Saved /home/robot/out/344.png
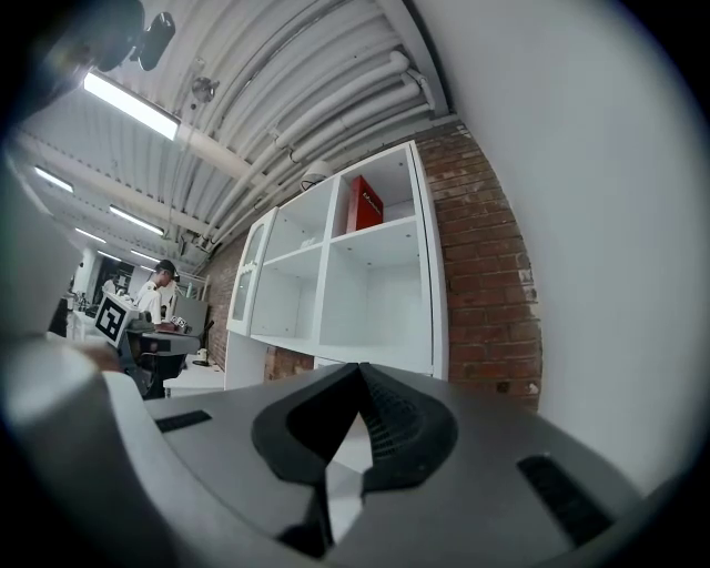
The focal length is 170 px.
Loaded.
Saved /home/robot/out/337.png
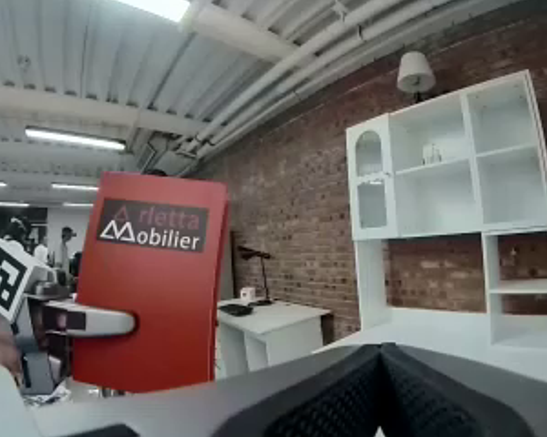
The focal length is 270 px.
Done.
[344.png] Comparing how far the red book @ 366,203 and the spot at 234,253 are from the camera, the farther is the spot at 234,253.
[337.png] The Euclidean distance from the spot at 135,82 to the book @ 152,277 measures 127.9 inches.
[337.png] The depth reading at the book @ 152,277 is 12.9 inches.
